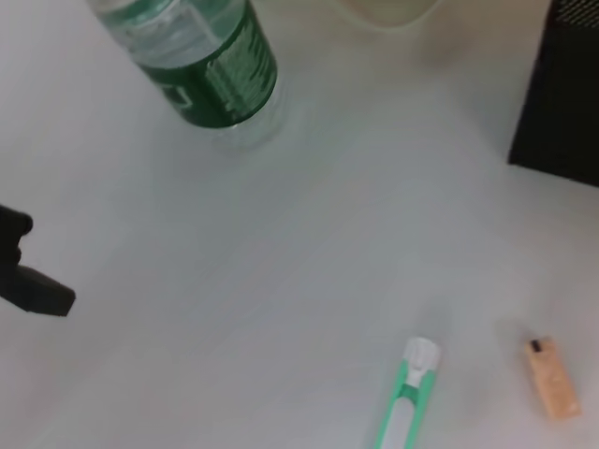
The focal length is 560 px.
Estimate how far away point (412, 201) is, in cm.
28.3
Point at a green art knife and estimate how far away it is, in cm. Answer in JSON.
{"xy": [406, 403], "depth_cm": 24.0}
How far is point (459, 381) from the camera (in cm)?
25.1
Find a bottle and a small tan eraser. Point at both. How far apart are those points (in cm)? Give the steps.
Bottle: at (211, 65), depth ≈ 24.3 cm
Small tan eraser: at (551, 379), depth ≈ 22.5 cm
Difference in the image plane ≈ 18.8 cm
Depth difference = 24.3 - 22.5 = 1.8 cm
Straight-line distance = √(difference in the image plane² + depth difference²) = √(18.8² + 1.8²) = 18.9 cm
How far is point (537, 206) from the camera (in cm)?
27.0
